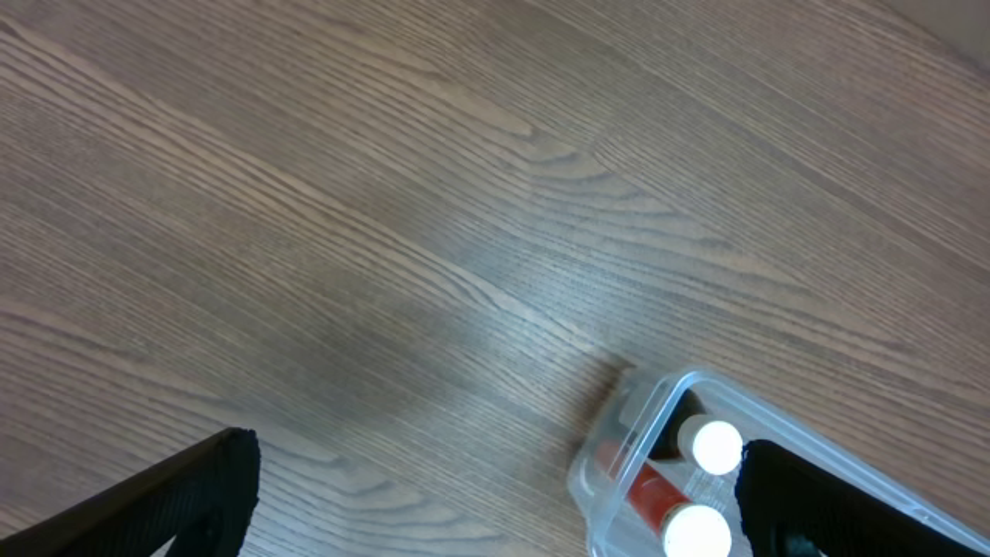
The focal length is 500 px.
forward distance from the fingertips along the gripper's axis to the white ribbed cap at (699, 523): 10.0cm.
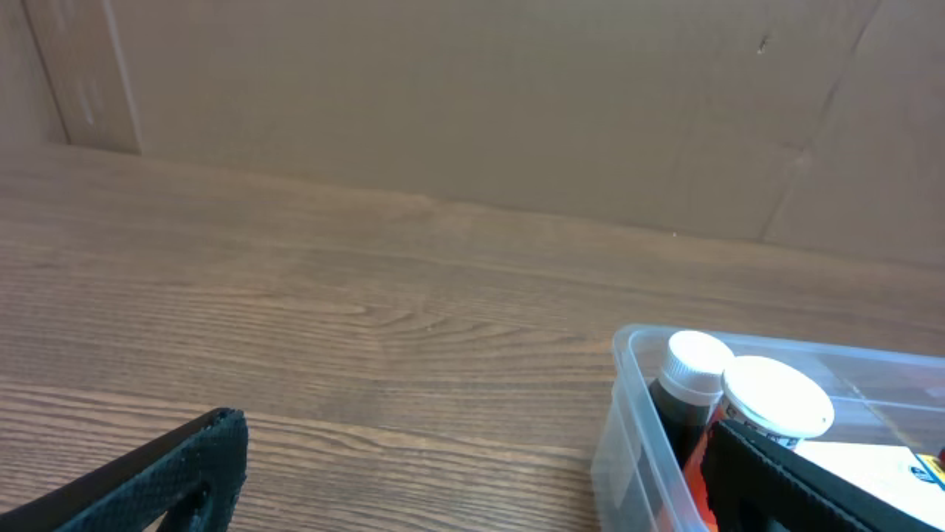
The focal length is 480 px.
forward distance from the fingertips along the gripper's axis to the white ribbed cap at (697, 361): 9.9cm.
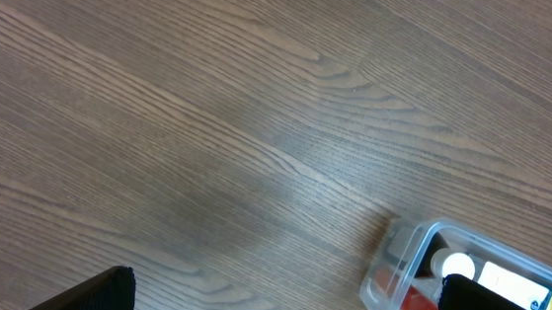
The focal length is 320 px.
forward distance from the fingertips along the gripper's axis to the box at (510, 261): 23.9cm.
